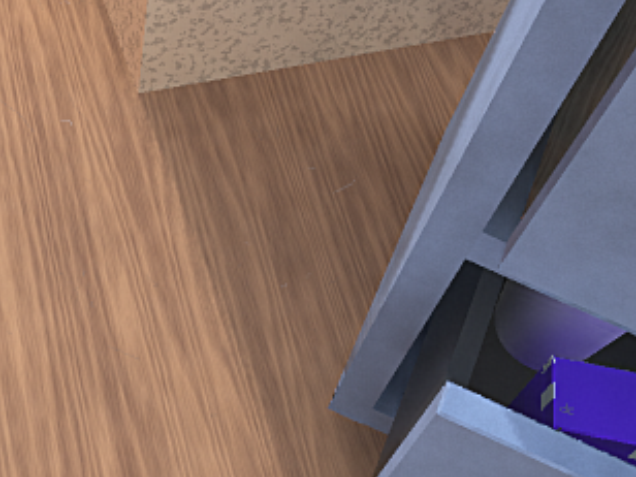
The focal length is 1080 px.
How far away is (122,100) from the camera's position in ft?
1.758

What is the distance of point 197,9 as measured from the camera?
502 millimetres

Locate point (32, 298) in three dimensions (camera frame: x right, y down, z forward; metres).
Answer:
(-0.125, 0.026, 0.471)

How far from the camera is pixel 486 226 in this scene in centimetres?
33.9

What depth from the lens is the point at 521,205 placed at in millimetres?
346

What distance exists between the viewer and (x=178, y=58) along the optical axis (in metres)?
0.528

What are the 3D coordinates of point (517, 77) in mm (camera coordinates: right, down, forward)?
(52, -42, 281)

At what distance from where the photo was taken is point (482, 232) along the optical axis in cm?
33.8

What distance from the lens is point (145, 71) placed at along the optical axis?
0.527 m

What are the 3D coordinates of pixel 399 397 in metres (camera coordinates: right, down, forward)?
(0.035, 0.068, 0.463)

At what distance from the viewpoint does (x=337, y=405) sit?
1.529 feet

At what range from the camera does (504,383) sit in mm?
473
